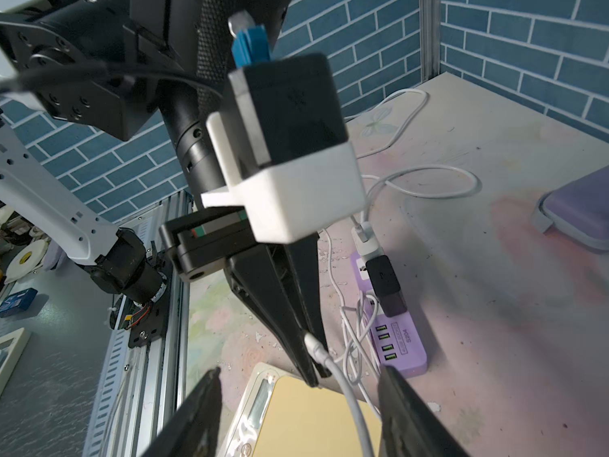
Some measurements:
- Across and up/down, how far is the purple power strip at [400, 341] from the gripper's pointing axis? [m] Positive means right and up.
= [0.121, -0.162]
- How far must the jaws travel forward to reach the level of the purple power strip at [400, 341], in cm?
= 15.9
